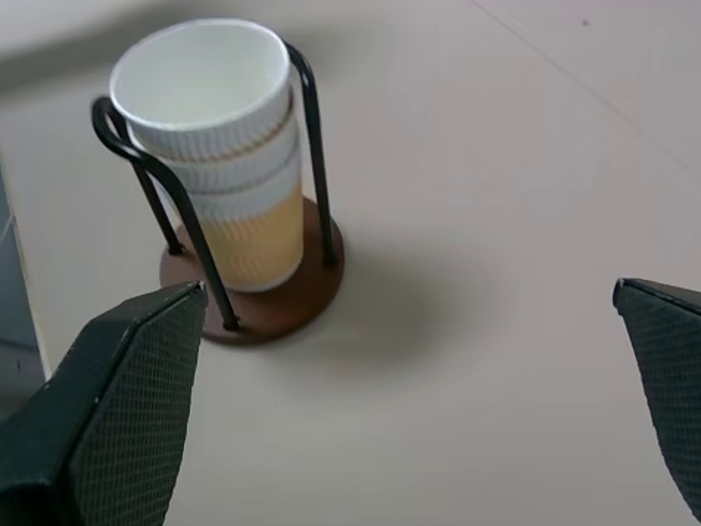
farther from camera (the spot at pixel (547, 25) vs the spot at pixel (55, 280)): the spot at pixel (547, 25)
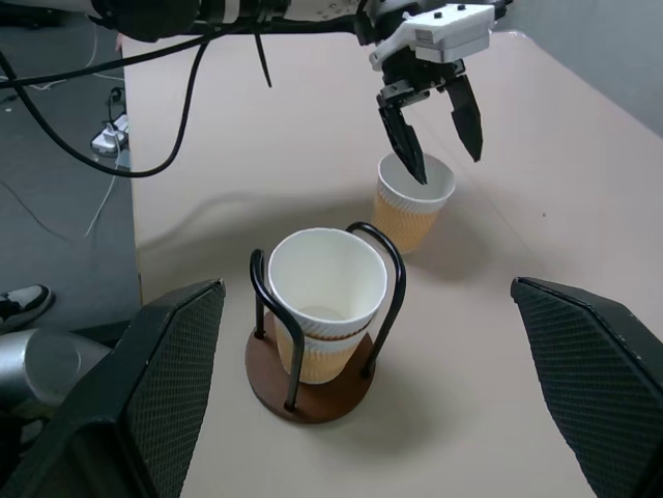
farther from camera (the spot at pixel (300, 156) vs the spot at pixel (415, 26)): the spot at pixel (300, 156)
